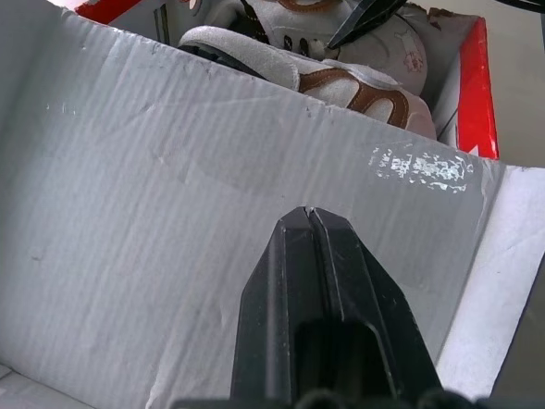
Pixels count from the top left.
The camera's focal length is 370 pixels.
For this image, determine the depth of the surface at [498, 200]. It's about 4.8 inches away.
Checking: how far is the surface at [29, 240] from the surface at [111, 240]? They're about 1.2 inches apart.
Q: distance between the surface at [498, 200] and the surface at [276, 202]? I'd say 3.0 inches.
